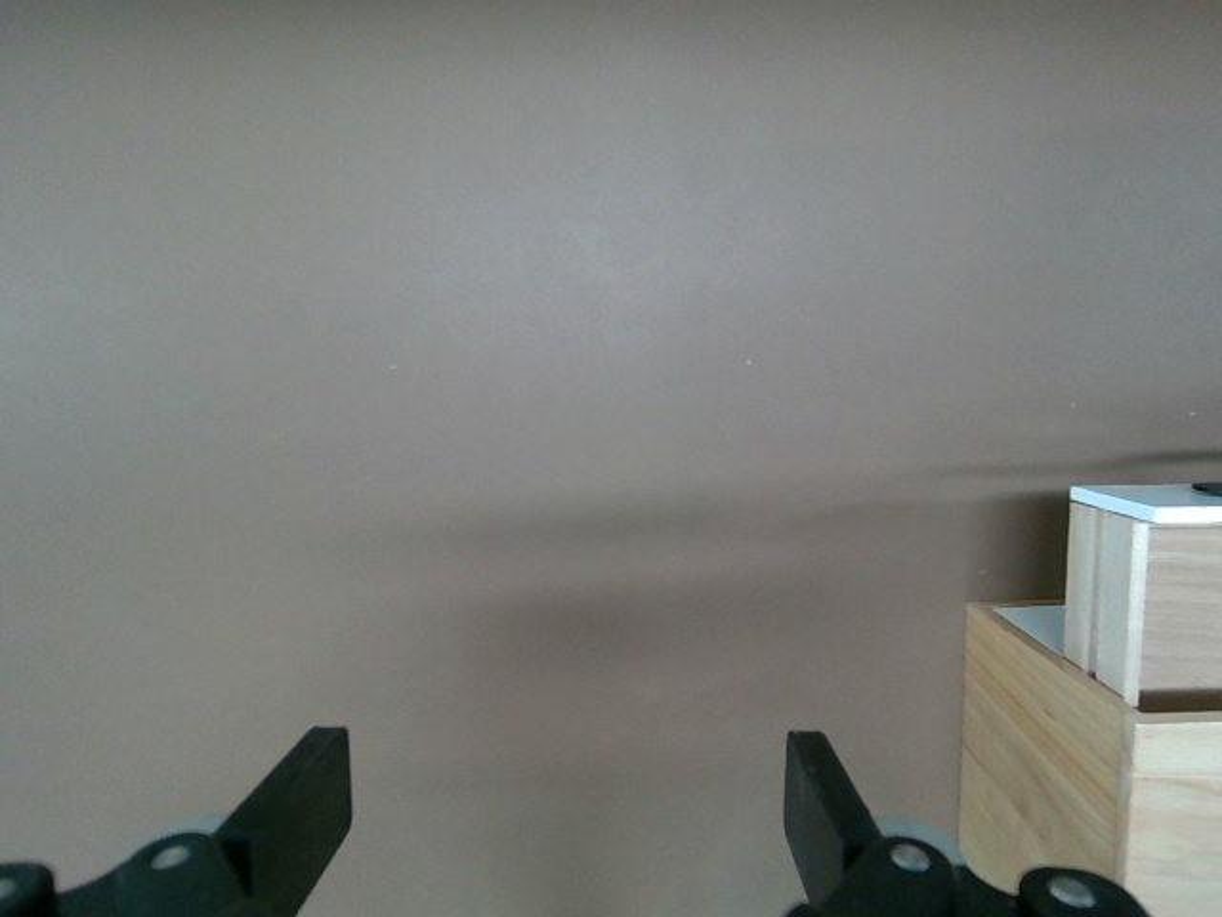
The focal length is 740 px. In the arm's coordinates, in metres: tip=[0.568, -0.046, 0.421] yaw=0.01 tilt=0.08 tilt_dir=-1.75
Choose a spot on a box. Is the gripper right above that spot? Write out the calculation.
Box: pixel (1142, 583)
Going straight down, the gripper lands at: (612, 453)
Offset right in the image ≈ 0.303 m
Offset up in the image ≈ -0.051 m
Image right, in the arm's axes = (cos(yaw), sin(yaw)) = (cos(0.01), sin(0.01)) = (1.000, 0.010)
Image up, in the arm's axes = (-sin(yaw), cos(yaw)) = (-0.010, 1.000)
Move = offset right · image right + offset up · image up = 0.303 · (1.000, 0.010) + (-0.051) · (-0.010, 1.000) = (0.304, -0.048) m
Goal = tip + move = (0.568, -0.046) + (0.304, -0.048) = (0.872, -0.094) m
Length of the move = √(0.304² + (-0.048)²) = 0.308 m
Lined up (within 0.02 m)? 0.308 ≥ 0.02, so no
